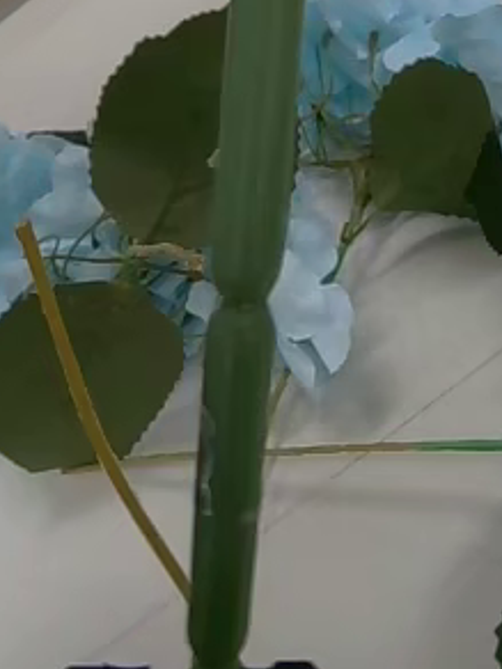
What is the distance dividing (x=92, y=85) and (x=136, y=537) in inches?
11.23

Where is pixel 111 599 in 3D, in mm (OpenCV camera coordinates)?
(-58, 108, 377)

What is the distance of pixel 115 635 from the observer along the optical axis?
36.9 cm

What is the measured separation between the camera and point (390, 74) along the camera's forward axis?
358mm

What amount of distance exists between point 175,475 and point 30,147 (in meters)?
0.165

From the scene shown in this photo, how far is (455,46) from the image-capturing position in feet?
1.106

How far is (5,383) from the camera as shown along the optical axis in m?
0.367

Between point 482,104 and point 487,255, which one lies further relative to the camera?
point 487,255

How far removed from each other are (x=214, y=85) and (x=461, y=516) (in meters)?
0.185

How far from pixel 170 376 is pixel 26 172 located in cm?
11.8

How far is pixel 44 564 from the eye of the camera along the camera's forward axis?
1.301 ft

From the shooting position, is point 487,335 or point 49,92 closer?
point 487,335

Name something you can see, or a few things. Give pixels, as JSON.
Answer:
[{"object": "thick green rose stem", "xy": [246, 195]}]

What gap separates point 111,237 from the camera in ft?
1.286

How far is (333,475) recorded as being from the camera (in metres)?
0.362

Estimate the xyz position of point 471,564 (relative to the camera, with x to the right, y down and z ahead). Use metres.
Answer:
(0.075, 0.079, 0.327)

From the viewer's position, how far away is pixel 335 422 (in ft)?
1.219

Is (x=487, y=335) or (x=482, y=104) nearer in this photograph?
(x=482, y=104)
